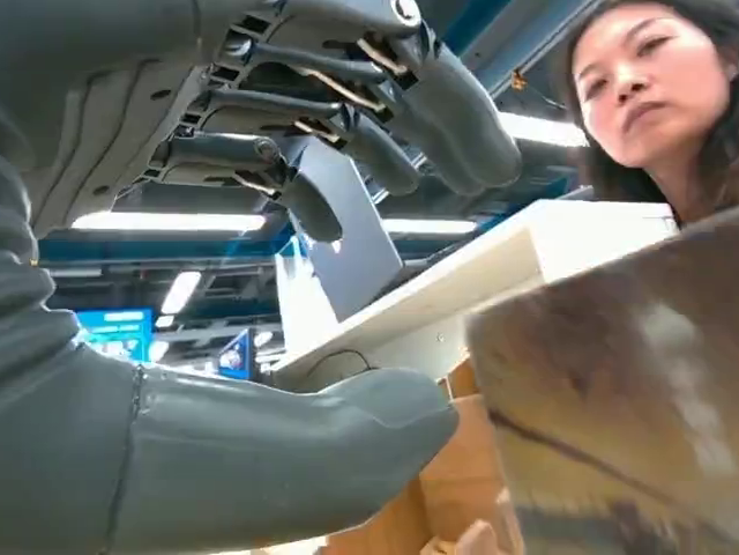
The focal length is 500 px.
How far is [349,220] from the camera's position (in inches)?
26.80

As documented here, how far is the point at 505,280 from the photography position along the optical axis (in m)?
0.62

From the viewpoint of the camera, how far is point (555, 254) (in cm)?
40.7

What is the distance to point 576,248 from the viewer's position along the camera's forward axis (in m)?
0.42

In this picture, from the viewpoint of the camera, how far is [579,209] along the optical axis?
0.43m
